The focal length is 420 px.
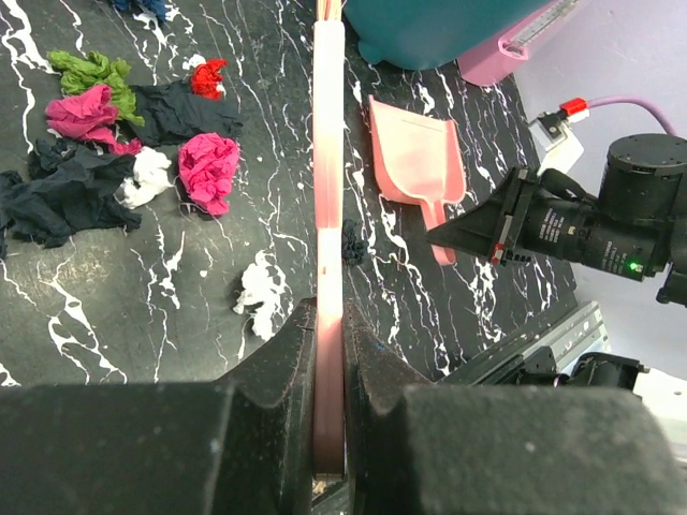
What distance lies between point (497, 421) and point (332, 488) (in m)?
0.422

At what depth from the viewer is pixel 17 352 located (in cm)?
27.5

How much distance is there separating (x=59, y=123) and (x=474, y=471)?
1.171 ft

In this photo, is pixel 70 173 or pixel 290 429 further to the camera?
pixel 70 173

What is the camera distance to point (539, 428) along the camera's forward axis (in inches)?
1.26

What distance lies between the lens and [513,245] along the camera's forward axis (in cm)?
40.1

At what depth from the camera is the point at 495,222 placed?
0.434 meters

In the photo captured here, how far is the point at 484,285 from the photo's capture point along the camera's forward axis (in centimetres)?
58.0

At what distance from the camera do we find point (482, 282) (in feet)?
1.896

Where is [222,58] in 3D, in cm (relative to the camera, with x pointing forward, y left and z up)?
(40.1, 10.8, 19.5)

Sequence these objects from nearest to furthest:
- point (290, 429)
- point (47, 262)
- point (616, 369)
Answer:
1. point (290, 429)
2. point (47, 262)
3. point (616, 369)

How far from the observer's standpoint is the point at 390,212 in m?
0.496

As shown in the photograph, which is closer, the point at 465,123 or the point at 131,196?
the point at 131,196

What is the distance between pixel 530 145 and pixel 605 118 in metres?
0.114

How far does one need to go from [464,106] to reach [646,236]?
35.8 centimetres

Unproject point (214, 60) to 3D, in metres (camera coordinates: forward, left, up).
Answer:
(0.387, 0.113, 0.186)

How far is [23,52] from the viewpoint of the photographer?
30.5cm
